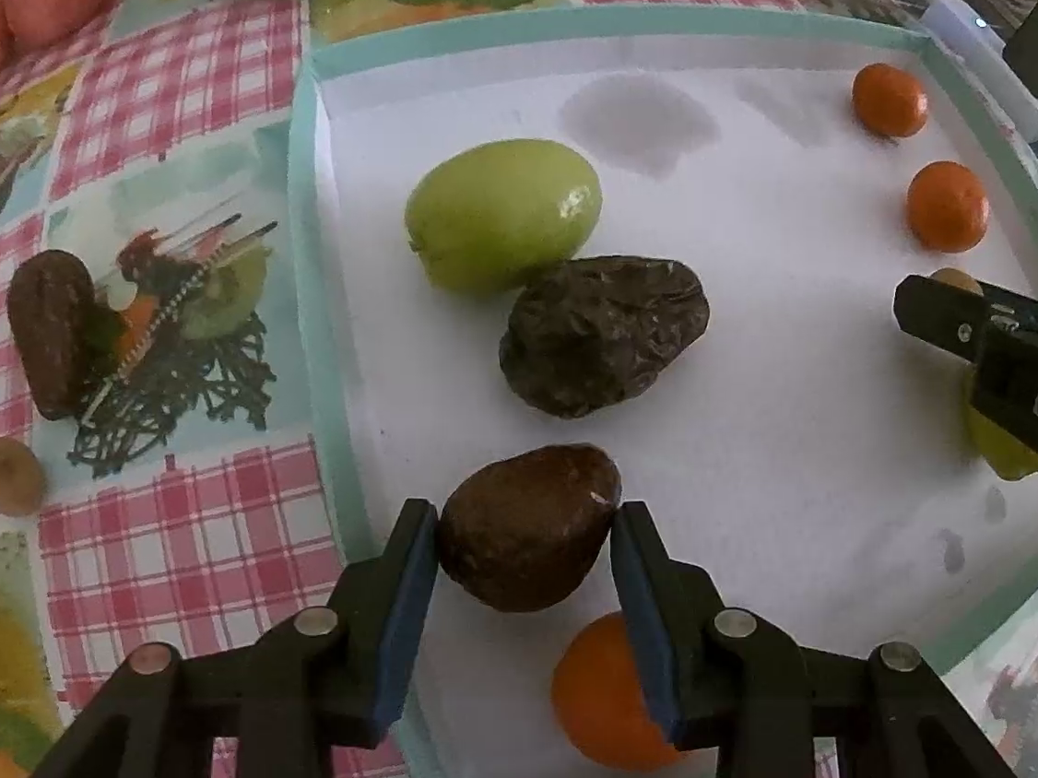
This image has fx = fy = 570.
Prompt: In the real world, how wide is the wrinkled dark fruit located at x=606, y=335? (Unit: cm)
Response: 3.4

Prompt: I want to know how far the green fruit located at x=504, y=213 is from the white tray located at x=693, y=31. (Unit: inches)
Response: 5.0

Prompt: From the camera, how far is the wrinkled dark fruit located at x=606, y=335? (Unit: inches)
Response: 4.8

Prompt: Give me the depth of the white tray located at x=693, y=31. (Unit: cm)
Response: 18.1

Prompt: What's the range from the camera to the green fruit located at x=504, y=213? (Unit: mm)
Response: 129

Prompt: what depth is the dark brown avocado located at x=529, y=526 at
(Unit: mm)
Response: 107

